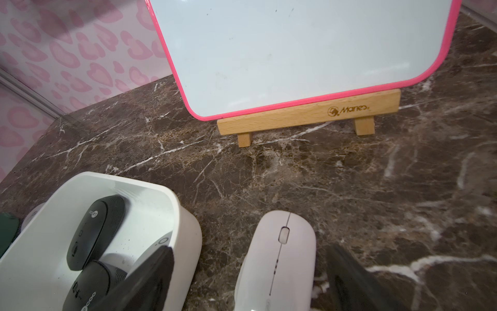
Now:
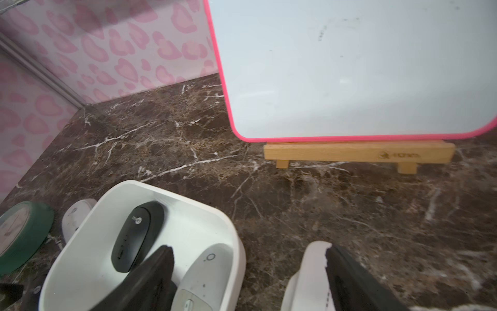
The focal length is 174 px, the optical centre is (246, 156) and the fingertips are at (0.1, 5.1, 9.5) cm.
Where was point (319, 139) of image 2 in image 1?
[272, 107]
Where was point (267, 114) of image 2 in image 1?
[217, 87]
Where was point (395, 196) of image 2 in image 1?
[355, 158]
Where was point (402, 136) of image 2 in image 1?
[351, 92]
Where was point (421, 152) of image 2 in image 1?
[369, 103]
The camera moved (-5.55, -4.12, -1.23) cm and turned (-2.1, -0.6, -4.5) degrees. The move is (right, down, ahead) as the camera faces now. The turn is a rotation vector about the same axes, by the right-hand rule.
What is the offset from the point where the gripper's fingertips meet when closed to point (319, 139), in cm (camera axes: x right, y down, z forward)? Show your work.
In image 1: (272, 107)
Lens distortion: small
Without the rotation = (272, 107) rotated by (2.1, 0.6, 4.5) degrees = (278, 102)
Shift in x = 278 - 319 = -41 px
Pixels from centre = 278 - 246 = 32 px
Depth = (focal length * move right - pixels from centre * move ahead) / shift = (174 * (-5.55) - 32 * (-1.23)) / (-41) = (-965.7 - (-39.36)) / (-41) = -926.34 / (-41) = 22.6 cm
Right of the camera = (x - centre x) * depth / focal length = (319 - 246) * 22.6 / 174 = 9.5 cm
Down from the camera = (y - centre y) * depth / focal length = (139 - 156) * 22.6 / 174 = -2.2 cm
From the fingertips = (right, down, depth) - fingertips = (9.5, -2.2, 22.6) - (0.1, 5.1, 9.5) = (9.4, -7.3, 13.1) cm
Between the fingers? no
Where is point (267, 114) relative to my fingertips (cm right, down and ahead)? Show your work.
In image 1: (217, 87)
Lens distortion: small
Without the rotation = (217, 87) rotated by (2.1, 0.6, 4.5) degrees = (224, 78)
Shift in x = 224 - 267 = -43 px
Pixels from centre = 224 - 246 = -22 px
Depth = (focal length * move right - pixels from centre * move ahead) / shift = (174 * (-5.55) - (-22) * (-1.23)) / (-43) = (-965.7 - 27.06) / (-43) = -992.76 / (-43) = 23.1 cm
Right of the camera: about 2.8 cm
Down from the camera: about -5.2 cm
From the fingertips = (right, down, depth) - fingertips = (2.8, -5.2, 23.1) - (0.1, 5.1, 9.5) = (2.7, -10.3, 13.6) cm
Between the fingers? no
